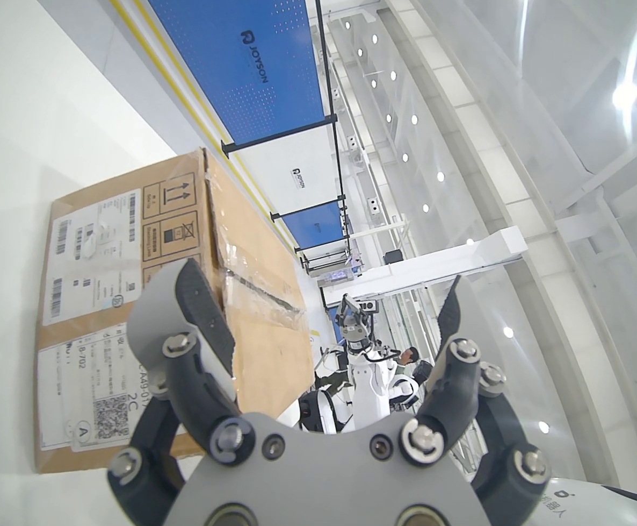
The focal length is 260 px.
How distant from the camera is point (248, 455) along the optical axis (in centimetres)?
5.9

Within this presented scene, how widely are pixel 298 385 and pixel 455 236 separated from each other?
21.828 feet

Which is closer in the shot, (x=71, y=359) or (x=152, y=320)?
(x=152, y=320)

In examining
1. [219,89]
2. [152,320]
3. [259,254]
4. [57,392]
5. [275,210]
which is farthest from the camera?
[275,210]

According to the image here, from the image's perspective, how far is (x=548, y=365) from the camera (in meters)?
4.647

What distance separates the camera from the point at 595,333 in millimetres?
3842

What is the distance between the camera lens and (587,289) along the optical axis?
3962 millimetres

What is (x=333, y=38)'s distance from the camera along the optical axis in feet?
22.301

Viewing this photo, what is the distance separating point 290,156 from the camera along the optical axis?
282.2cm

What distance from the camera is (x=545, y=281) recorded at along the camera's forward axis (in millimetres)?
4237

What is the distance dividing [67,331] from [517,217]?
5991 mm

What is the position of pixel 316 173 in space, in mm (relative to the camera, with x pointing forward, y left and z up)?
(3132, 19, 1082)

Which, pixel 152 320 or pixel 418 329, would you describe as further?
pixel 418 329

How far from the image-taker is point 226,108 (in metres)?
2.229

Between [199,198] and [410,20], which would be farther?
[410,20]

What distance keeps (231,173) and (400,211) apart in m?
5.368

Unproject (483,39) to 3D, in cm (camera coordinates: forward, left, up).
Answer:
(440.9, -307.6, 420.6)

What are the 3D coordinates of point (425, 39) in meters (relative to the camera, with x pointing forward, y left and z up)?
(5.409, -2.363, 4.987)

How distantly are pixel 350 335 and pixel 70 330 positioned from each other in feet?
1.788

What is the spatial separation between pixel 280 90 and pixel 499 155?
16.007 feet

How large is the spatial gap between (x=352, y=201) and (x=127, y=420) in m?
6.913

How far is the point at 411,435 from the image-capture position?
0.194ft

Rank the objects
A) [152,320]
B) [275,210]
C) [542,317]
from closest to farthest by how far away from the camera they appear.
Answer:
[152,320] → [275,210] → [542,317]
